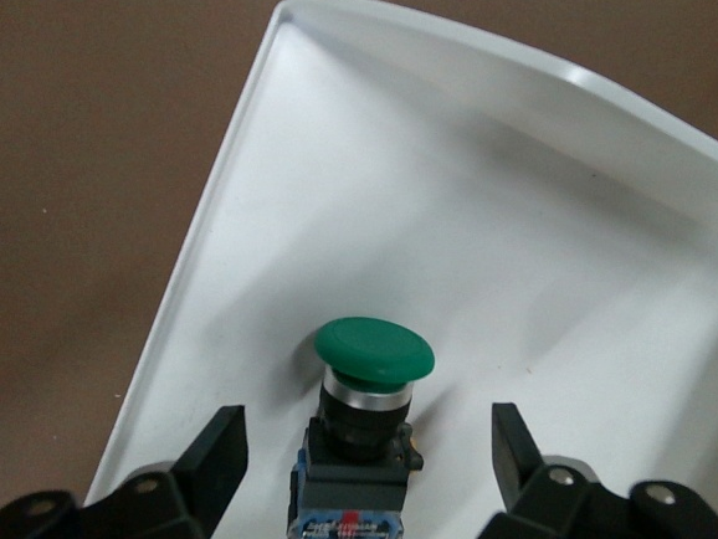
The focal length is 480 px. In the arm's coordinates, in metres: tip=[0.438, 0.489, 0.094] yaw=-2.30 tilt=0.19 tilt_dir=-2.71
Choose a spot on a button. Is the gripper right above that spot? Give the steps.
Button: pixel (373, 359)
Spot straight below the gripper: (368, 417)
Gap right in the image ≈ 0.000 m
Gap up in the image ≈ 0.028 m
Image right, in the arm's axes = (cos(yaw), sin(yaw)) = (cos(-2.30), sin(-2.30)) = (-0.666, -0.746)
Image up, in the arm's axes = (-sin(yaw), cos(yaw)) = (0.746, -0.666)
Move = gap right × image right + gap up × image up = 0.000 × (-0.666, -0.746) + 0.028 × (0.746, -0.666) = (0.021, -0.019) m
New position = tip + move = (0.438, 0.489) + (0.021, -0.019) = (0.459, 0.470) m
Length of the move = √(0.021² + (-0.019)²) = 0.028 m
Lined up (within 0.02 m)? 0.028 ≥ 0.02, so no
